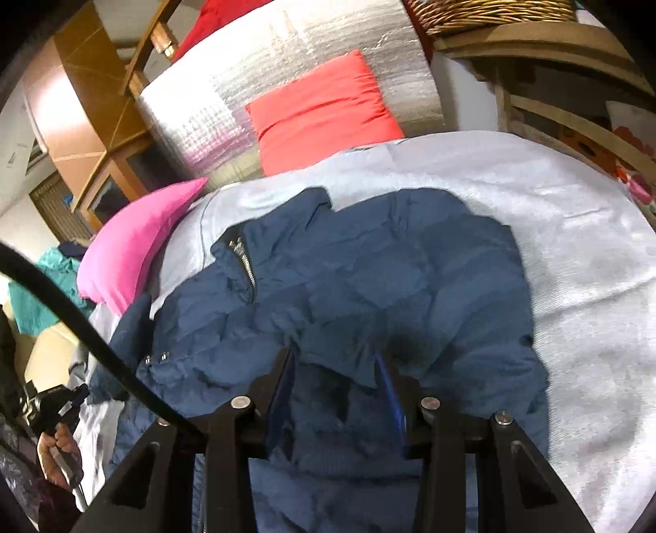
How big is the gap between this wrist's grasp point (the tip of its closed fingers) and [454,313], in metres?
0.07

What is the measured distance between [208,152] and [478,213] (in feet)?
3.07

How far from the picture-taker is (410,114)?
631 mm

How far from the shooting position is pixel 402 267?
18.9cm

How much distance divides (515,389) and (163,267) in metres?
0.64

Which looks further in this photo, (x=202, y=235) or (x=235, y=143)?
(x=235, y=143)

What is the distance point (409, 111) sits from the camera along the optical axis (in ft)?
2.05

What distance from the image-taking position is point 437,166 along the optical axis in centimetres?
33.5

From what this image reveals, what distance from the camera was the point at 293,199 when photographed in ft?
0.98

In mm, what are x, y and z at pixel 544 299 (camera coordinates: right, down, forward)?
(165, 9, 144)

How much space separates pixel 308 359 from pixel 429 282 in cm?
10.1

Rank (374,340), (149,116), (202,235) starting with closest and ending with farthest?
(374,340), (202,235), (149,116)

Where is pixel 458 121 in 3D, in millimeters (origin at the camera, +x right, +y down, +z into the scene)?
(436, -583, 653)

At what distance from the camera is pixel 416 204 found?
0.703 ft

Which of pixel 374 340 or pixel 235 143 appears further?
pixel 235 143

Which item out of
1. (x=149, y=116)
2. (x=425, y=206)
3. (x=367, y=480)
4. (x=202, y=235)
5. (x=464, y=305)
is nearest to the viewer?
(x=367, y=480)

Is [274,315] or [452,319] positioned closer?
[452,319]

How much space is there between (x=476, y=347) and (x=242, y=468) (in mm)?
118

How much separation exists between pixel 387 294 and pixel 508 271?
8.8cm

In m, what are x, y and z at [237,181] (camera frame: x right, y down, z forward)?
(-0.374, -0.420, 0.873)

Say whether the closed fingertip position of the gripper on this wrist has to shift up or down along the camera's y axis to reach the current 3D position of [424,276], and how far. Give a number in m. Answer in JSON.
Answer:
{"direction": "up", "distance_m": 0.045}

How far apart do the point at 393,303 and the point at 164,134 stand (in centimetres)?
104.9

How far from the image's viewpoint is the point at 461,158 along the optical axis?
0.33 m

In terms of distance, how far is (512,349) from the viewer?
0.322 ft

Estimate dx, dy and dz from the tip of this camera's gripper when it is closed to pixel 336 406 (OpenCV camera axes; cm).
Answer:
(0.1, 3.4, 1.0)

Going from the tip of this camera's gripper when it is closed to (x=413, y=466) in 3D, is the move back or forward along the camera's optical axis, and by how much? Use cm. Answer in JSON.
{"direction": "back", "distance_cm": 2.9}

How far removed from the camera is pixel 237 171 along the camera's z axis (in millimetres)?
844
